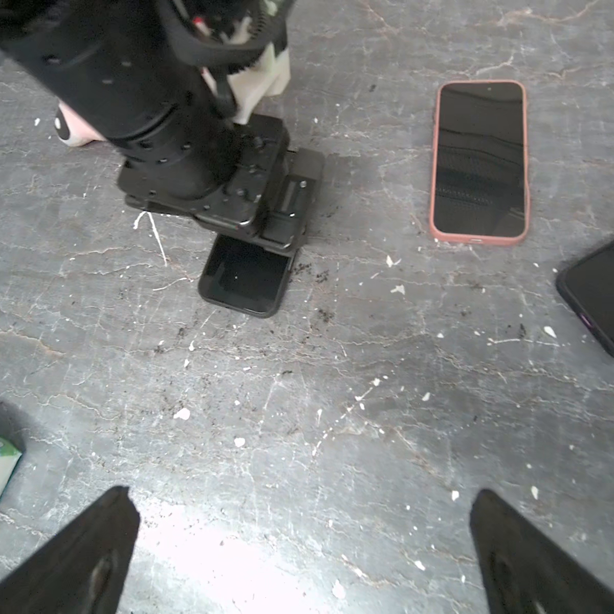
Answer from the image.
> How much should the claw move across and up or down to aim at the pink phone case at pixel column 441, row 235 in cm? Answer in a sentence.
Lining the jaws up with the pink phone case at pixel column 441, row 235 requires a translation of 10.9 cm right and 1.1 cm up.
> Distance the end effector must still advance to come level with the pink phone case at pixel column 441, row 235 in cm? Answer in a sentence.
In the pointing direction, the distance still to close between the jaws and the pink phone case at pixel column 441, row 235 is 21.6 cm.
